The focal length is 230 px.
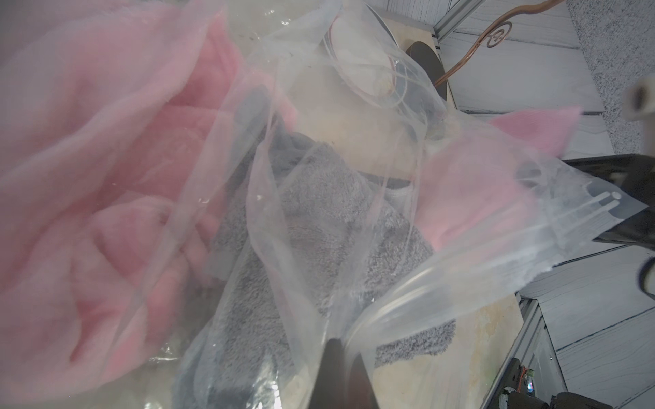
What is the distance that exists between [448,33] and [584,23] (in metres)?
0.24

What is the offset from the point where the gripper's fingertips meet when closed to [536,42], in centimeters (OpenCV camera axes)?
(41.9, -37.8, 37.5)

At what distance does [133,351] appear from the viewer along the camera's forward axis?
151 mm

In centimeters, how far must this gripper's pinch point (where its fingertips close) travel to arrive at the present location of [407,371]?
30.5

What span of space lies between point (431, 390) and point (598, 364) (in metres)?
0.57

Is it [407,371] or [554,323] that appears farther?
[554,323]

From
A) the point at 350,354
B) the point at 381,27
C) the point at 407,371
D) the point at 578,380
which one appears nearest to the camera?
the point at 350,354

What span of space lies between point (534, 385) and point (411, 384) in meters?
0.42

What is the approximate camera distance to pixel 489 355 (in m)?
0.46

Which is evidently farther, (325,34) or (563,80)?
(563,80)

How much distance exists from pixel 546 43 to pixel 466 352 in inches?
23.29

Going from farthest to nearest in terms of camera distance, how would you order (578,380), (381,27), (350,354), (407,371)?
(578,380) > (381,27) > (407,371) > (350,354)

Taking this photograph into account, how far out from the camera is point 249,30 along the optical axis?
0.27 metres

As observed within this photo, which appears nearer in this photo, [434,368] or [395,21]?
[434,368]

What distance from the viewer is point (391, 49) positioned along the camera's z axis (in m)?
0.41

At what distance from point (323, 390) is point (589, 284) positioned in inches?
30.68

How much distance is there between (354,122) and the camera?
13.59 inches

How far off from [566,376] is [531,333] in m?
0.21

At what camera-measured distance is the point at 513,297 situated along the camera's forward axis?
0.56 meters

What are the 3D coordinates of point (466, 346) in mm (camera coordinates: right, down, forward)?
(245, 230, 419)

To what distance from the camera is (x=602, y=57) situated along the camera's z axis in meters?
0.43

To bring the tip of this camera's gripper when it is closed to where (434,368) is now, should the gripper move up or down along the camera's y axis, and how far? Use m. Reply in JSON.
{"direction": "down", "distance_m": 0.182}

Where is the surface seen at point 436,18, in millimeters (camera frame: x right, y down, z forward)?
(248, -430, 543)

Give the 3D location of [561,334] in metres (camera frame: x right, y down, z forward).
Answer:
(0.608, 0.305, 0.605)

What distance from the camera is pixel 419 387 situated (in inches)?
13.22

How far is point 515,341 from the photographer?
0.52 metres
